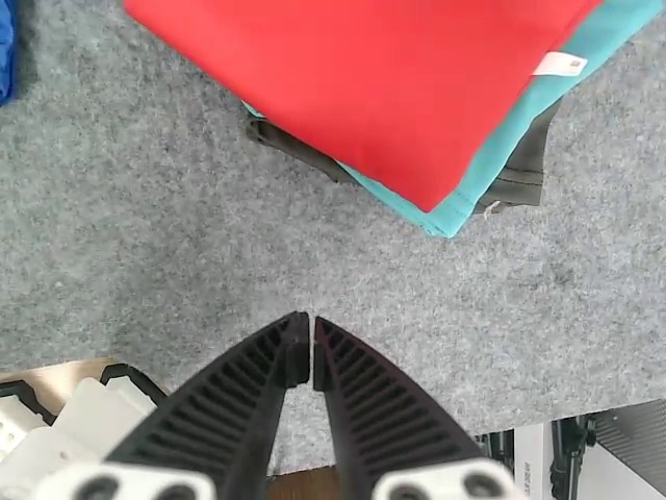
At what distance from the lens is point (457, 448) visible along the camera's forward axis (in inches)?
3.27

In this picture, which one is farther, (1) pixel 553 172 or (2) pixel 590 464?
(2) pixel 590 464

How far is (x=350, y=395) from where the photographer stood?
0.10 meters

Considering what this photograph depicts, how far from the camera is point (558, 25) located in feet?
0.62

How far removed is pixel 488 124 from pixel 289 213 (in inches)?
4.52

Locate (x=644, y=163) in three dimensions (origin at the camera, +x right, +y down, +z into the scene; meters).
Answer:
(0.179, -0.052, 0.280)

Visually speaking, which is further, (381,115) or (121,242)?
(121,242)

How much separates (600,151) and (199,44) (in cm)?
22.6

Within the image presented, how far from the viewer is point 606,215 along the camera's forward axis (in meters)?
0.28

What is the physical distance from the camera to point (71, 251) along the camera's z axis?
23.2cm

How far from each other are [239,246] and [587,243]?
0.21 m

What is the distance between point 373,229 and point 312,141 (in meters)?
0.09

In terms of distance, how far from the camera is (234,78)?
0.17m

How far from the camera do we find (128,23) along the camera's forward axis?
21.3cm

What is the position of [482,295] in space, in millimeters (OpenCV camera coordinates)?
(84, 27, 283)

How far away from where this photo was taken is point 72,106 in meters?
0.22

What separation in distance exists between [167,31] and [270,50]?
1.65 inches

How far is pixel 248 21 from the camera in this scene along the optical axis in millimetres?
171

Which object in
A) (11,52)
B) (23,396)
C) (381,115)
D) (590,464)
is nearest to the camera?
(381,115)

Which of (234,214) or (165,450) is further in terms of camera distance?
(234,214)

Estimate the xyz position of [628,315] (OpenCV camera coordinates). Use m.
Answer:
(0.184, 0.042, 0.305)

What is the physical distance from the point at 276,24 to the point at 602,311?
25.9 cm

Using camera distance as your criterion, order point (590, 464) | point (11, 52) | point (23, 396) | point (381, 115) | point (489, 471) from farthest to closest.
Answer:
point (590, 464), point (23, 396), point (11, 52), point (381, 115), point (489, 471)
